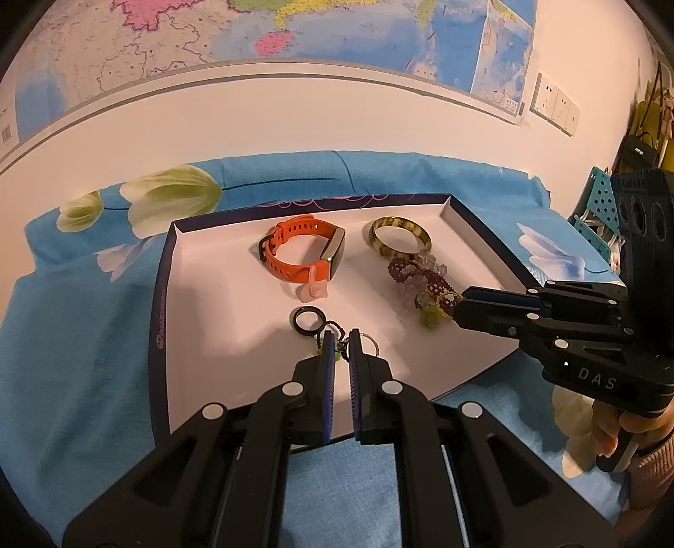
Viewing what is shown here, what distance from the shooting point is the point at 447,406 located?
0.07 metres

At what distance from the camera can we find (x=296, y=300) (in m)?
0.18

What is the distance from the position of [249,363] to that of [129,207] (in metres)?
0.23

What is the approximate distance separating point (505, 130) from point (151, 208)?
0.55m

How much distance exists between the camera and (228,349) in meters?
0.15

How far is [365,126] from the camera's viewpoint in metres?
0.28

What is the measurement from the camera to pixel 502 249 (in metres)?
0.23

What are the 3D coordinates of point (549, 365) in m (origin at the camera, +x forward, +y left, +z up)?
(0.082, -0.095, -0.043)

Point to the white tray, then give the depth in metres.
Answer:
(202,304), 0.167 metres

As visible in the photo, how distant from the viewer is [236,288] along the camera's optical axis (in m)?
0.18

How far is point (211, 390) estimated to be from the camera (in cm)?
12.7

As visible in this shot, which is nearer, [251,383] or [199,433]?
[199,433]

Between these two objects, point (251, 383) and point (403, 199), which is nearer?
point (251, 383)

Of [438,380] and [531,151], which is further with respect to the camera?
[531,151]

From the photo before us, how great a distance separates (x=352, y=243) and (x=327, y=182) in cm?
9.9

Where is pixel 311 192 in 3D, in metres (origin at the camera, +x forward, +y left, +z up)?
(0.289, 0.031, 0.091)

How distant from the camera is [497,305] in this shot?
0.410ft

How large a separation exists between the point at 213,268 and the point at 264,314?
0.206 feet
